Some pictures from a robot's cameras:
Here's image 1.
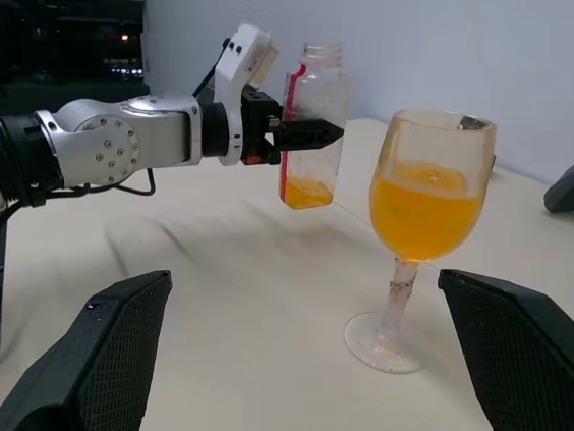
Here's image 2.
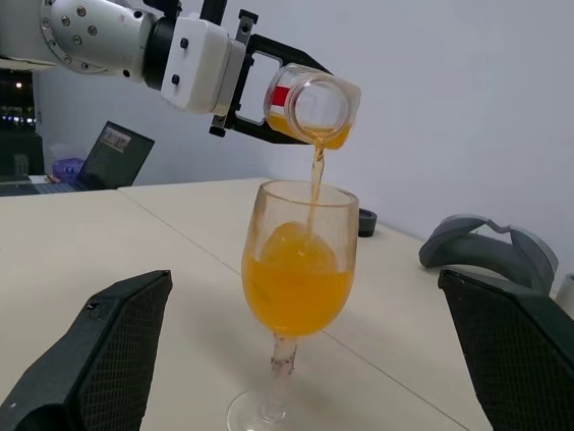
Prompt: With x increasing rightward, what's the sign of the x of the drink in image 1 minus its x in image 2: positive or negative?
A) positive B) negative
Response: A) positive

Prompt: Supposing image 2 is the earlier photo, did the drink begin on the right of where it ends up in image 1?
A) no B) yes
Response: A) no

